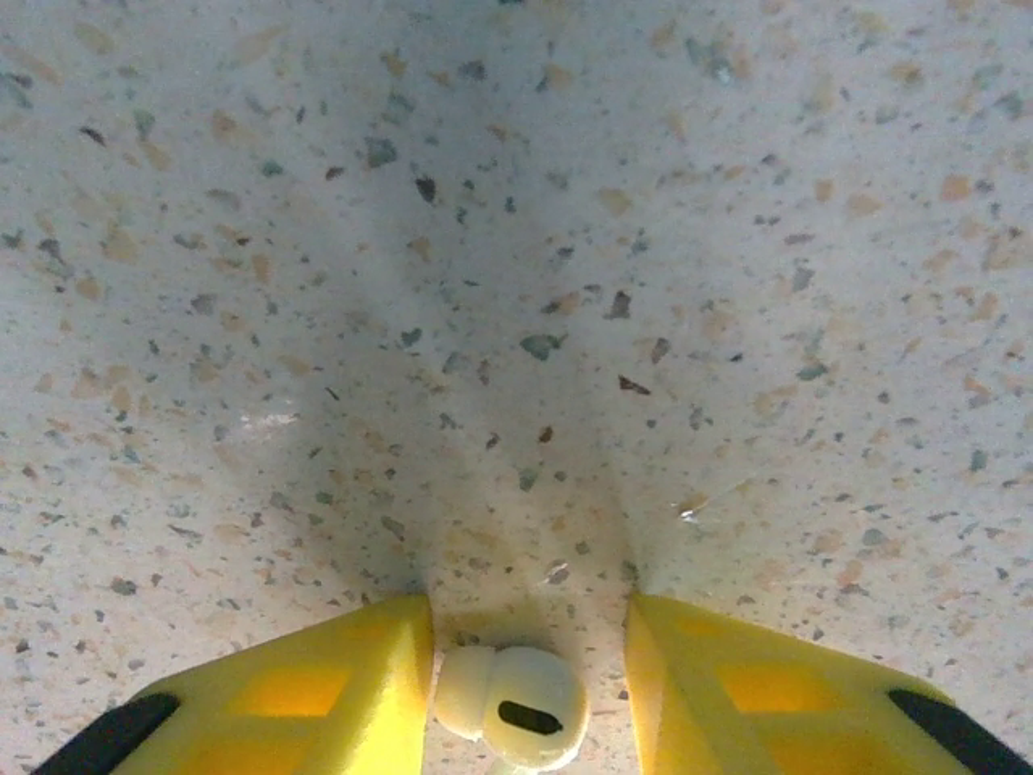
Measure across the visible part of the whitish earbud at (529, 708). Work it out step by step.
Physical size ~ 2.2 cm
Edges: (436, 708), (588, 708)
Size in the image = 588 - 436 = 152 px
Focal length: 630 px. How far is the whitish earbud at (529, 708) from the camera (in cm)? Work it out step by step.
Depth = focal length * physical size / size in the image = 630 * 2.2 / 152 = 9.1 cm
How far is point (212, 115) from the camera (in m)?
0.06
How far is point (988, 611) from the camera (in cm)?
9.0
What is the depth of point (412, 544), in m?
0.09
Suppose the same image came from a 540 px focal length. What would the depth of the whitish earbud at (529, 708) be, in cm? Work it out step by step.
Depth = focal length * physical size / size in the image = 540 * 2.2 / 152 = 7.8 cm
